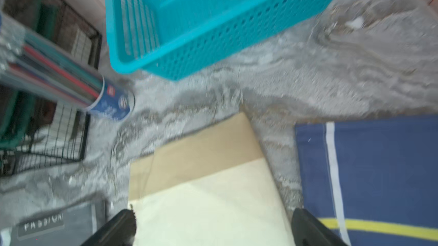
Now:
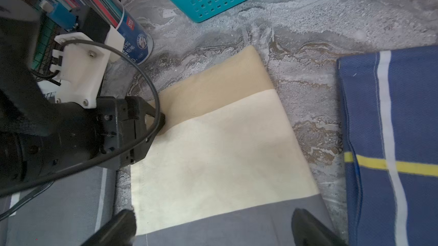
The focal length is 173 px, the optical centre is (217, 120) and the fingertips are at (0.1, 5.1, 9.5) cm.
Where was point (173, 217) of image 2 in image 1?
out of view
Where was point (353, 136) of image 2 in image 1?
[309, 198]
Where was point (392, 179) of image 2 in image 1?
[342, 237]
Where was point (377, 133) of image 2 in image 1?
[329, 194]
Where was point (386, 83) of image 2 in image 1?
[333, 150]
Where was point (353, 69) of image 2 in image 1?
[307, 136]
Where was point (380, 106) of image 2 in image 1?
[330, 170]
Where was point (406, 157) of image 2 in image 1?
[352, 216]
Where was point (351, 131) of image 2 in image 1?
[308, 194]
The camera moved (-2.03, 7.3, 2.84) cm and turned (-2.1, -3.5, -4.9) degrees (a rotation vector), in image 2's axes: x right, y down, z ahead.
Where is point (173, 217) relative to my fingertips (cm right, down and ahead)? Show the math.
In image 1: out of view, so can't triangulate
Depth ≈ 22.2 cm
Right of the camera ≈ -5.7 cm
Down from the camera ≈ 11.6 cm
From the fingertips = (right, down, depth) - fingertips = (-5.7, 11.6, 22.2) - (0.1, 5.1, 9.5) = (-5.8, 6.5, 12.7) cm
If I closed now, would that point be between the fingertips? no
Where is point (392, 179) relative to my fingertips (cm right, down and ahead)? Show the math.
In image 1: (342, 237)
Lens distortion: small, but non-square pixels can throw off triangulation
Depth ≈ 15.3 cm
Right of the camera ≈ 15.5 cm
Down from the camera ≈ 4.9 cm
From the fingertips = (right, down, depth) - fingertips = (15.5, 4.9, 15.3) - (0.1, 5.1, 9.5) = (15.4, -0.2, 5.8) cm
If I closed now, would that point be between the fingertips? no
